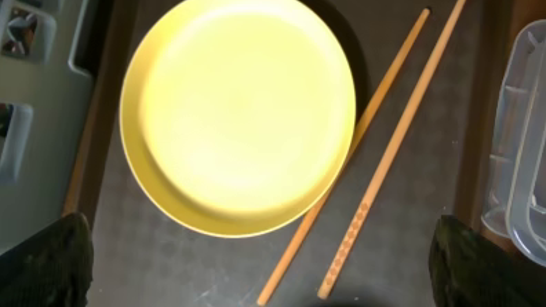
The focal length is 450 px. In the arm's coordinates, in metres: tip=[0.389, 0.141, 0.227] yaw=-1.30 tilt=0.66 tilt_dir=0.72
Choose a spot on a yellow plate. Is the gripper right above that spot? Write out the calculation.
Yellow plate: at (236, 117)
Going straight down, the gripper lands at: (363, 190)
Gap right in the picture: about -0.093 m
Gap up in the picture: about 0.053 m
Picture right, in the arm's axes = (cos(yaw), sin(yaw)) = (cos(-1.30), sin(-1.30)) = (0.267, -0.964)
Picture up, in the arm's axes = (-sin(yaw), cos(yaw)) = (0.964, 0.267)
Move = gap right * picture right + gap up * picture up = -0.093 * (0.267, -0.964) + 0.053 * (0.964, 0.267) = (0.026, 0.104) m
Target = tip + move = (0.389, 0.141) + (0.026, 0.104) = (0.415, 0.245) m
Distance to move = sqrt(0.026^2 + 0.104^2) = 0.107 m
Lined up (within 0.02 m)? 0.107 >= 0.02, so no
